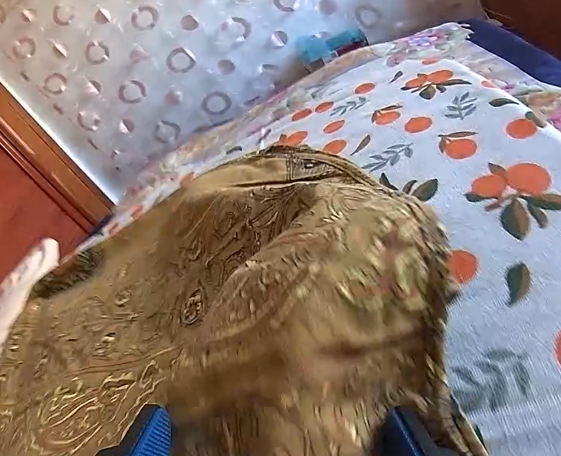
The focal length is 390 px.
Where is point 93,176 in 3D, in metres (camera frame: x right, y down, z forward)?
(-1.177, -0.376, 2.292)

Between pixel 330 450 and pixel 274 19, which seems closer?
pixel 330 450

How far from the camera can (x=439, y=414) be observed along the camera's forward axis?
0.329ft

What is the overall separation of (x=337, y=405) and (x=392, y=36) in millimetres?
2038

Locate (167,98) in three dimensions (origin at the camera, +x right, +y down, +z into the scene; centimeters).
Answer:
(-60.5, -73.6, 202.0)

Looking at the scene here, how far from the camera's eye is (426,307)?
0.111 metres

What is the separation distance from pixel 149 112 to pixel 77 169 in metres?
0.578

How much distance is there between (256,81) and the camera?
1981 mm

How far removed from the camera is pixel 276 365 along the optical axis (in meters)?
0.102

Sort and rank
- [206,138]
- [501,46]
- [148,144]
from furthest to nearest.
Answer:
[148,144], [206,138], [501,46]

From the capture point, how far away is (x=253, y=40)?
1.851 meters

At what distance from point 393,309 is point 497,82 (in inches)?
32.88

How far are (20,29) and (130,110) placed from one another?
900 millimetres

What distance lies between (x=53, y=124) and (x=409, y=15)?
2.055 metres

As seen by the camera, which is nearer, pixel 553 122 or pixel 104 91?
pixel 553 122

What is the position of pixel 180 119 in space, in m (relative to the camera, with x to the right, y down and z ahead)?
(-0.550, -0.624, 2.097)

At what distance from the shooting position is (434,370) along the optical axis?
0.106 meters

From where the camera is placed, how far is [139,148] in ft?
7.202

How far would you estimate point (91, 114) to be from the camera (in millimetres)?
2045

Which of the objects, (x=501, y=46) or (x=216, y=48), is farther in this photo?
(x=216, y=48)

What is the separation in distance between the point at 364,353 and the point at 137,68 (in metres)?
2.176

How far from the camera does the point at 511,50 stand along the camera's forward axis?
815mm

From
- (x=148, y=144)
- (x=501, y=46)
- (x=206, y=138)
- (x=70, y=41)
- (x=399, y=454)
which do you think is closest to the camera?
(x=399, y=454)
